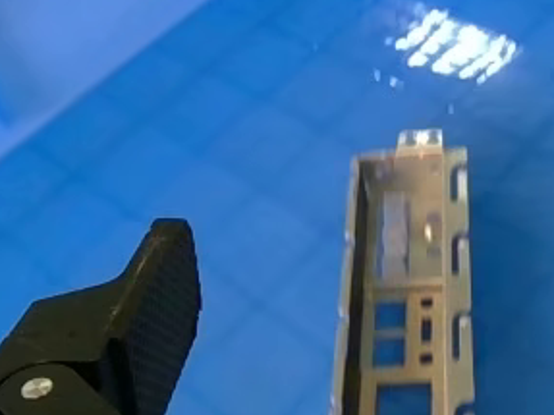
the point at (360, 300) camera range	0.231 meters
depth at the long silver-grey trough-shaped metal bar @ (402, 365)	0.226 meters
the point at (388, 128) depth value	0.289 meters
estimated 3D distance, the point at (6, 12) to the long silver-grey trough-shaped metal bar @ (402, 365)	0.193 meters
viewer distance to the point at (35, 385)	0.113 meters
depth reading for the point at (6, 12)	0.316 meters
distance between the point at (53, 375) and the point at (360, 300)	0.128 meters
